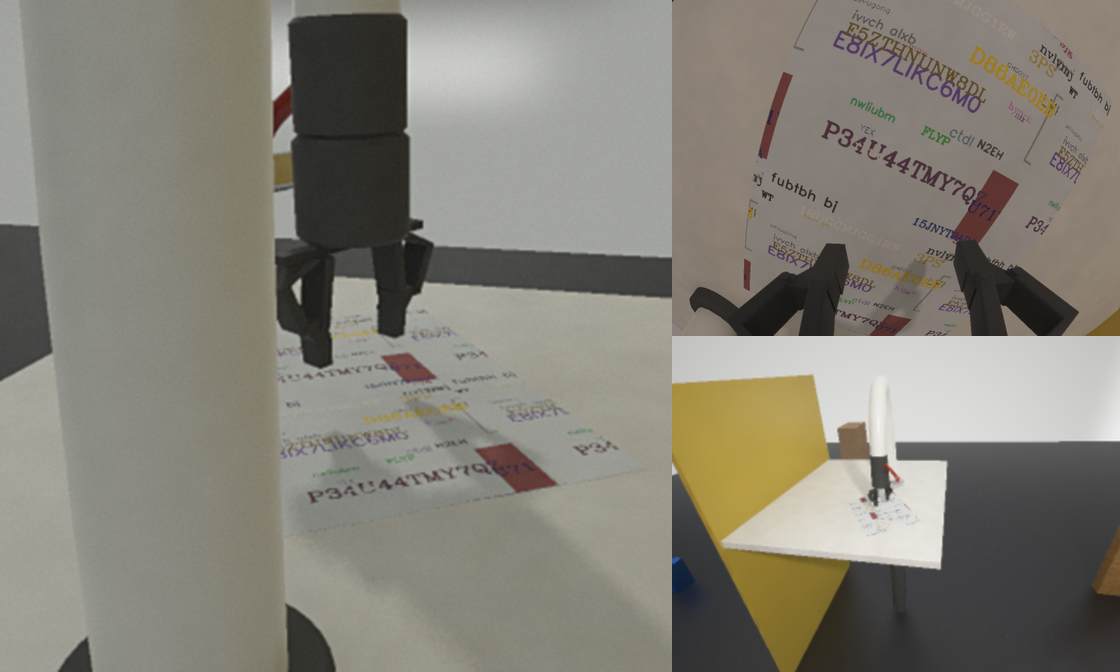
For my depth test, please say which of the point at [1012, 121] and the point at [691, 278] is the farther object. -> point at [691, 278]
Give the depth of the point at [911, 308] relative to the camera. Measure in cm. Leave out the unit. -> 16.9
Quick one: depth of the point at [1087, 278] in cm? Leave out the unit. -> 18.1
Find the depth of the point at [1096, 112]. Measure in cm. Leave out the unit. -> 11.6
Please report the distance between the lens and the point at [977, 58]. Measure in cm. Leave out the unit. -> 10.6
